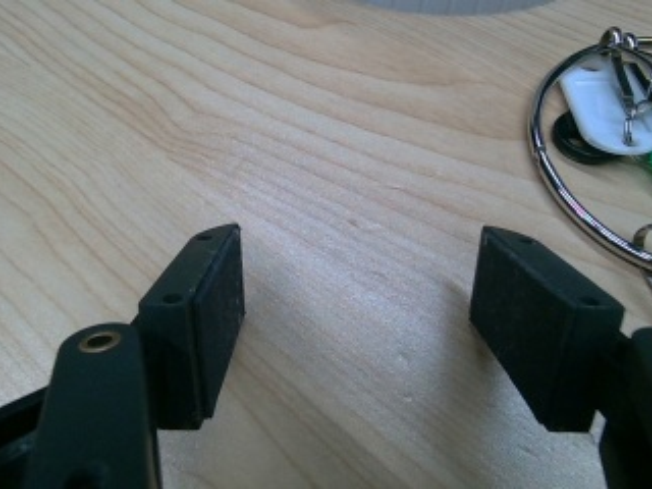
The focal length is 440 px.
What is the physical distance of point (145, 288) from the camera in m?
0.111

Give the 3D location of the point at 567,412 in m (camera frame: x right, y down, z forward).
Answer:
(0.038, 0.026, 0.069)

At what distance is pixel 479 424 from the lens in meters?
0.095

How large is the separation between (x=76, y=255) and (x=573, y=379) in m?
0.115

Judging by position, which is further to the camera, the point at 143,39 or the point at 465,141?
the point at 143,39

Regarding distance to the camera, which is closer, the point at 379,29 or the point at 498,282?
the point at 498,282

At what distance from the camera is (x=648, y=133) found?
0.404 feet

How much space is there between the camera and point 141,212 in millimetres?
122

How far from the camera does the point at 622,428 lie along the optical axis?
6.2cm

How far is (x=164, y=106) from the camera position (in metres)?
0.141

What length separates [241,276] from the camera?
0.337 feet

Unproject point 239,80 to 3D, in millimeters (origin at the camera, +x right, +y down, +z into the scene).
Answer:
(-29, -54, 146)

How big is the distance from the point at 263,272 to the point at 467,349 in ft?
0.172

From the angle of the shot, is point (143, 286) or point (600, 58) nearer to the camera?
point (143, 286)

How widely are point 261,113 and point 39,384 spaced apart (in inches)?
3.72

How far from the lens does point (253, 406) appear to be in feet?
0.318

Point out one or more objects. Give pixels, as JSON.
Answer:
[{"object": "key ring", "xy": [606, 174]}]

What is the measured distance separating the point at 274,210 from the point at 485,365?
0.066 metres
